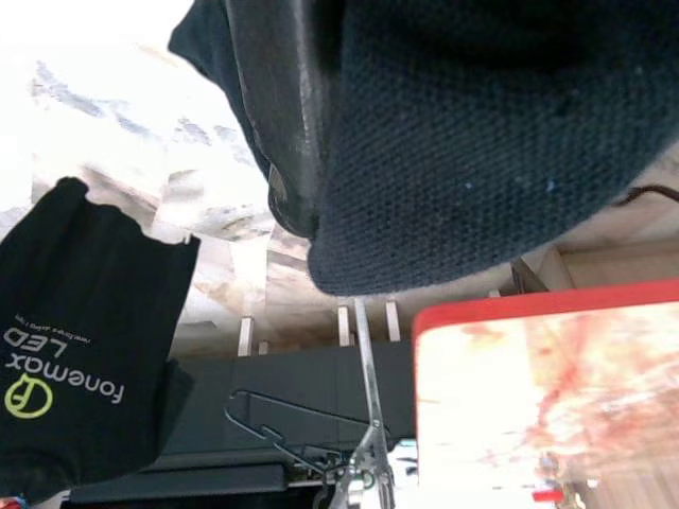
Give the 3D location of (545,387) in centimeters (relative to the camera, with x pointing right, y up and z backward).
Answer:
(19.0, -11.5, -38.7)

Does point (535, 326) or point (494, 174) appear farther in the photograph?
point (535, 326)

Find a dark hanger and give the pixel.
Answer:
(275,420)

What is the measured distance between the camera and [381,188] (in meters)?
0.070

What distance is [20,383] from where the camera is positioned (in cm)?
75.0

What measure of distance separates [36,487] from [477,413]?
0.726 metres

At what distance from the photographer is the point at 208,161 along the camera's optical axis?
111.4 cm

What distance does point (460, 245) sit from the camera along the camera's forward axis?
71 millimetres

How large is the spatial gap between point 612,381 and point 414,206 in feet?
1.337

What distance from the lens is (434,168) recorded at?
6.5 centimetres

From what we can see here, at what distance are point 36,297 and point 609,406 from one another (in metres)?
0.974

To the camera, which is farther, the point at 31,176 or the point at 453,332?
the point at 31,176

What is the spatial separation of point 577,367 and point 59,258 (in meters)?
0.987

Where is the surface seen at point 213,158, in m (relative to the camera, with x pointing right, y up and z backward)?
(-0.324, 0.270, -1.105)

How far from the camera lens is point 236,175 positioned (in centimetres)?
115.7

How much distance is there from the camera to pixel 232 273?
155.2 centimetres

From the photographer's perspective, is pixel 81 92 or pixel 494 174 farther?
pixel 81 92

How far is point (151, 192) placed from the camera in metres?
1.193
